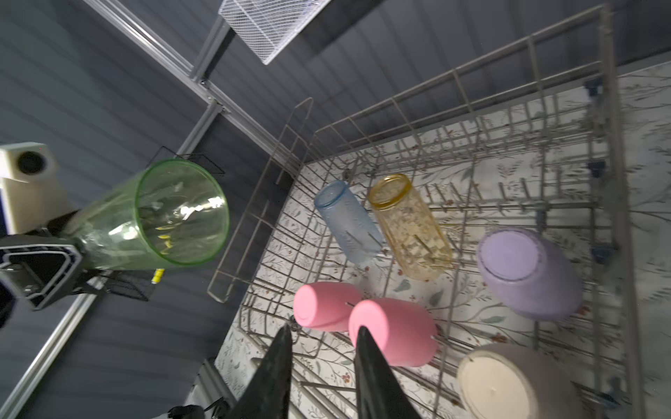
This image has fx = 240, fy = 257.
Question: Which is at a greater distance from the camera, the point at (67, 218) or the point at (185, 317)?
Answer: point at (185, 317)

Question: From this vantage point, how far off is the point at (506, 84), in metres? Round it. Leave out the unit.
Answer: 0.45

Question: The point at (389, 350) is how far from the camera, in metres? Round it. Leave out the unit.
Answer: 0.26

